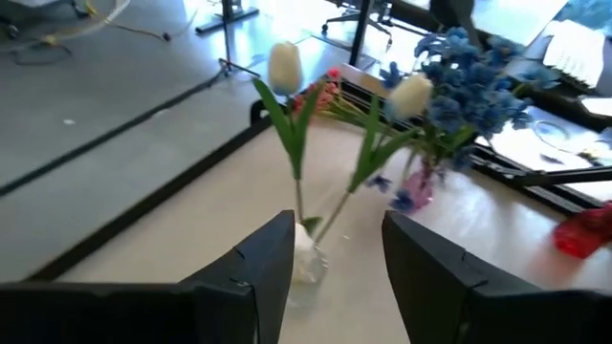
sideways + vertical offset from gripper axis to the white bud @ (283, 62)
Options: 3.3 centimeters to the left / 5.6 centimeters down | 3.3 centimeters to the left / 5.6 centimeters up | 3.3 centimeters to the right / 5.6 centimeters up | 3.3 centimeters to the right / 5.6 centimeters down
3.3 centimeters to the left / 5.6 centimeters up
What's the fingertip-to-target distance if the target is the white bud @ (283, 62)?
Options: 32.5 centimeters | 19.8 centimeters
19.8 centimeters
